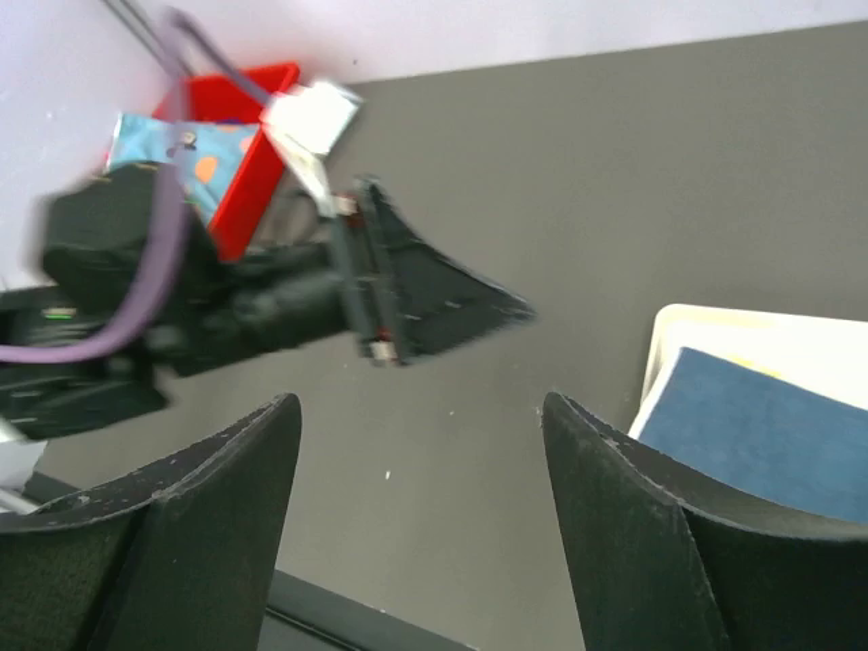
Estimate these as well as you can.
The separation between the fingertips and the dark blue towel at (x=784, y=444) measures 34.1 cm.
